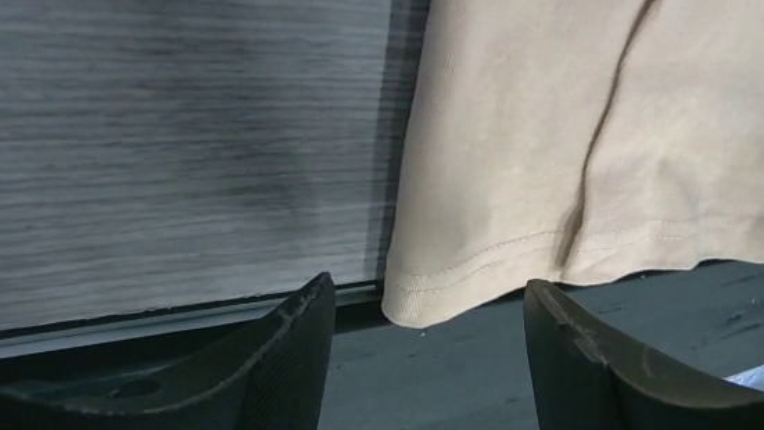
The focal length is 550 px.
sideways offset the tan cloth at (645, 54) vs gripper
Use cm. Right by 6.5 cm.
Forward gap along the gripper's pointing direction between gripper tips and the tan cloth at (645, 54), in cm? 6.4 cm.
